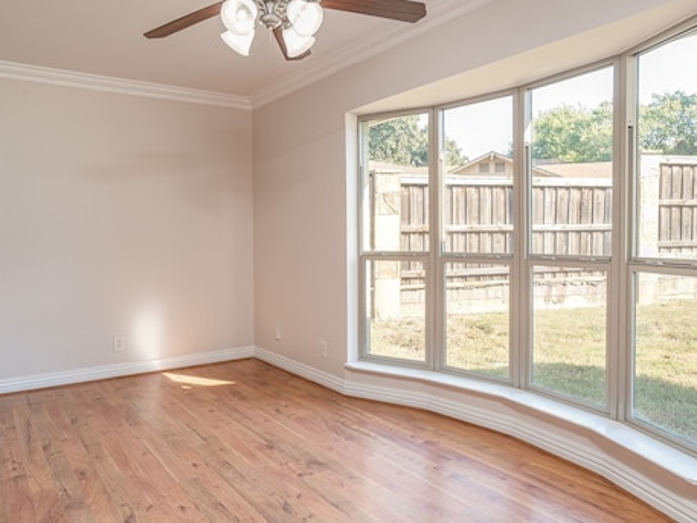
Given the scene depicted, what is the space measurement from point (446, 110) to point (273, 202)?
1.92 metres

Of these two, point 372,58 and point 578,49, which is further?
point 372,58

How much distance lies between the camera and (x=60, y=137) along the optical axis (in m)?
4.18

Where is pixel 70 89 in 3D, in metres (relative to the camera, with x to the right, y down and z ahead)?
(-2.39, -1.48, 4.20)

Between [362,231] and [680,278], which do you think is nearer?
[680,278]

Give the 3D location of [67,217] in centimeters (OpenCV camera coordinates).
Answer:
(-242, -38, 424)

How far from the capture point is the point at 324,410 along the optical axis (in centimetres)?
372

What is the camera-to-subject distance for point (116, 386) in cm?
428

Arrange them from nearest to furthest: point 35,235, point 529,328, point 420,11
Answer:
1. point 420,11
2. point 529,328
3. point 35,235

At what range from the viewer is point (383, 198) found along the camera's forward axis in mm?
4055

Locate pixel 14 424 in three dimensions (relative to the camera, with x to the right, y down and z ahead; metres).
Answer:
(-2.30, 1.12, 3.40)

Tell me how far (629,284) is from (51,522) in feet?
10.1

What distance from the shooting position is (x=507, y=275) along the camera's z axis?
11.3 feet

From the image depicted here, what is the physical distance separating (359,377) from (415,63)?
235cm

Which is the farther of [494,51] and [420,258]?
[420,258]

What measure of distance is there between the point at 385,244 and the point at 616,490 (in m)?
2.20

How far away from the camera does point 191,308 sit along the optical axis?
4905 millimetres

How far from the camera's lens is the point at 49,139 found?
13.6 feet

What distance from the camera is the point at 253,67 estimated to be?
4160mm

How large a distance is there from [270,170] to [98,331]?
2173mm

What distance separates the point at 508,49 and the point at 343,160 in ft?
5.13

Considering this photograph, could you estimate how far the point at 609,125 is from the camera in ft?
9.34

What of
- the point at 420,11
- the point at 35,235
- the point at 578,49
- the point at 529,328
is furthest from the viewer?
the point at 35,235
